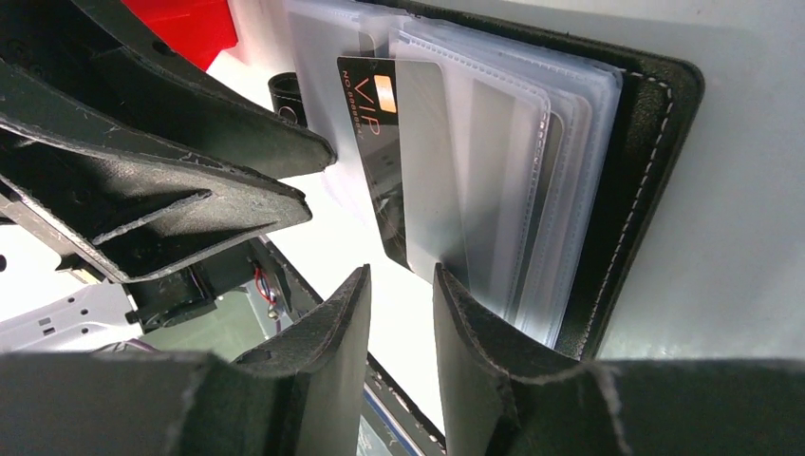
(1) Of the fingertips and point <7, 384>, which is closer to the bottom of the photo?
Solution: point <7, 384>
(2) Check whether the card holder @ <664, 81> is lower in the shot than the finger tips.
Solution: no
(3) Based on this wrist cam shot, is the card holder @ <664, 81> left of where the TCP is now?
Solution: no
